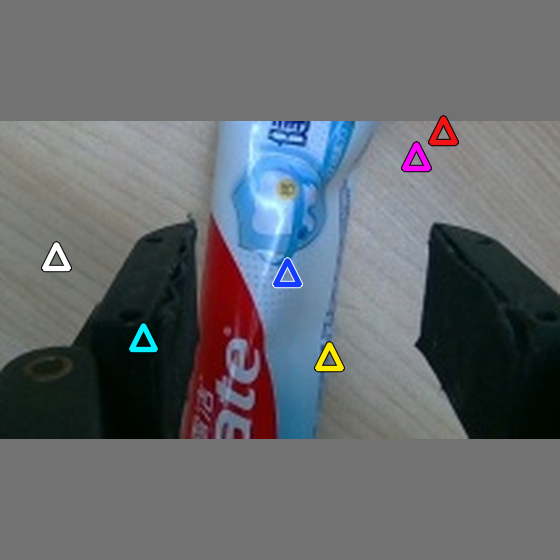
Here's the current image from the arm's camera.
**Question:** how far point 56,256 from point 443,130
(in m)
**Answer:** approx. 0.126m

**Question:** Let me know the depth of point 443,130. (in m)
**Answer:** approx. 0.181m

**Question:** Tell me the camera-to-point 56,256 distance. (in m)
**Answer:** approx. 0.168m

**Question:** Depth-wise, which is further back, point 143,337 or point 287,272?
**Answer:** point 287,272

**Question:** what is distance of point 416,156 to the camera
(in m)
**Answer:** approx. 0.180m

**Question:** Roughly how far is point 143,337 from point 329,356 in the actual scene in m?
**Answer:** approx. 0.119m

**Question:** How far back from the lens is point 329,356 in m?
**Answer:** approx. 0.183m

